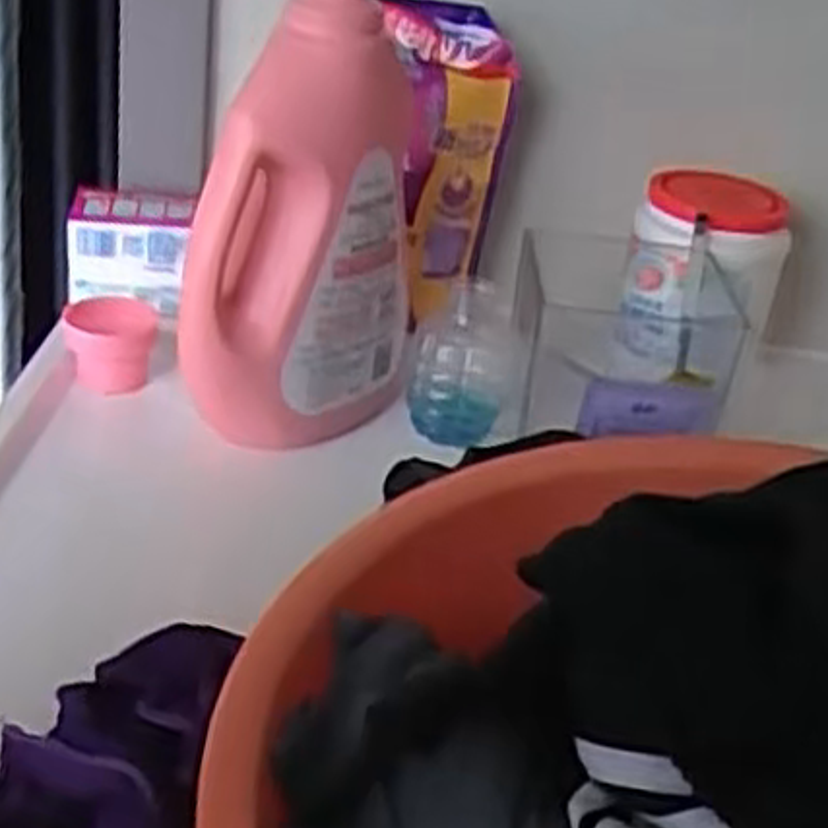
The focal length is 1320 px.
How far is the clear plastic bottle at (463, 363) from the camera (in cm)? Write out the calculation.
Edge pixels: (480, 280), (450, 447)
True span: about 10.2 cm
Span in the image = sqrt((480 - 450)^2 + (447 - 280)^2) = 170 px
Depth = focal length * true span / span in the image = 1320 * 10.2 / 170 = 79.2 cm
